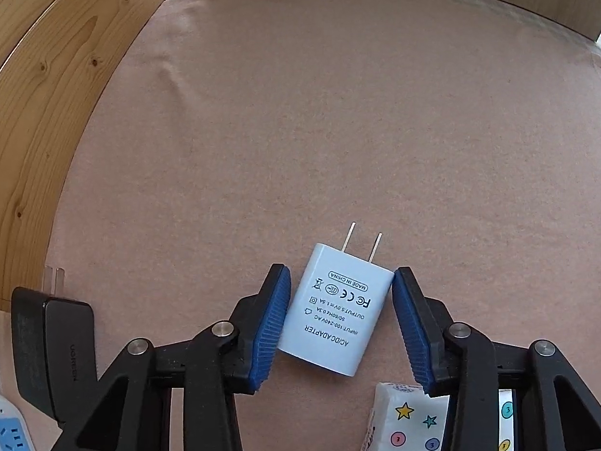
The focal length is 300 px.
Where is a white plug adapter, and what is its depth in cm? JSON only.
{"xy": [336, 309], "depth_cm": 10.6}
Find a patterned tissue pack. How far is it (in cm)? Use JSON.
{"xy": [411, 434], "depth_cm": 8.2}
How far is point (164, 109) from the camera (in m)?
0.165
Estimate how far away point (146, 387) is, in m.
0.050
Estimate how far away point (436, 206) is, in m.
0.152
